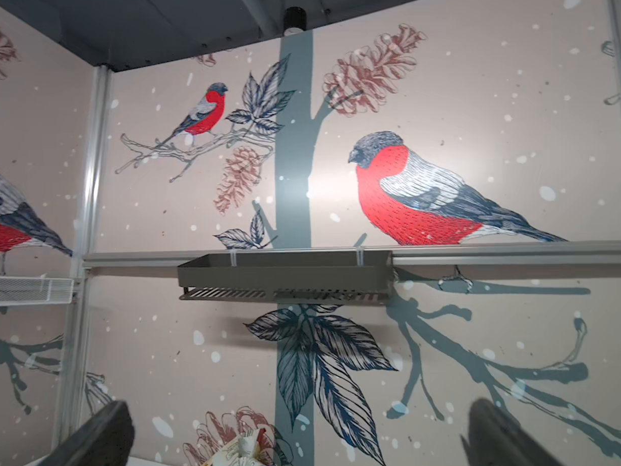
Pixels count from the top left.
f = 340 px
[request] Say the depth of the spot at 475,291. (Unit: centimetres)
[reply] Somewhere near 63.9 centimetres.
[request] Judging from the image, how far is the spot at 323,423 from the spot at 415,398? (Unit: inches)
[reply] About 7.4 inches apart.
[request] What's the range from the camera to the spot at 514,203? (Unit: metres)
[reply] Around 0.634 metres.
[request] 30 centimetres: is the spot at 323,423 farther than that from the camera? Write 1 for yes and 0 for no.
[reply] 1
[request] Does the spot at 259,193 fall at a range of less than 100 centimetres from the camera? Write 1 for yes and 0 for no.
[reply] 1
